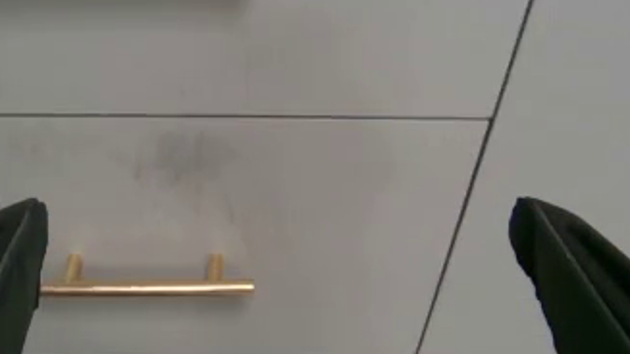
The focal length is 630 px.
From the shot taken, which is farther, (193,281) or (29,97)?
(193,281)

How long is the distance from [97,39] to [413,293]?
298mm

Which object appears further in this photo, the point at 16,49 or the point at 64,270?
the point at 64,270

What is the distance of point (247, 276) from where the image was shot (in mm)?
451

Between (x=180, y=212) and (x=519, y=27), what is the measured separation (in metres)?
0.22

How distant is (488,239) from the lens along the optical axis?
0.45m

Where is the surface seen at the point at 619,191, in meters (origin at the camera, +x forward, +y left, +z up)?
(0.431, -0.193, -0.011)

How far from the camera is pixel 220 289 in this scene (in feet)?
1.42

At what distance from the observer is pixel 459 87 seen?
36.0 cm

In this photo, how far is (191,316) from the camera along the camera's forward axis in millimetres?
475

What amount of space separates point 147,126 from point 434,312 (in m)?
0.28

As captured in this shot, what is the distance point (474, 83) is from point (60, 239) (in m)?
0.28

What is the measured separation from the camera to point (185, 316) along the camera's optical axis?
47.5 centimetres

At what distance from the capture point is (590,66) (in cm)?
36.2

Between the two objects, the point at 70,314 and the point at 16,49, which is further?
the point at 70,314

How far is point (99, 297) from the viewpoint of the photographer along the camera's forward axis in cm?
42.0

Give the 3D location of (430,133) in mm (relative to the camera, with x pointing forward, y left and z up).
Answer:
(380, -65, 24)

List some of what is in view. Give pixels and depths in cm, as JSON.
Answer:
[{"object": "drawers", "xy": [182, 174], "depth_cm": 37.9}]
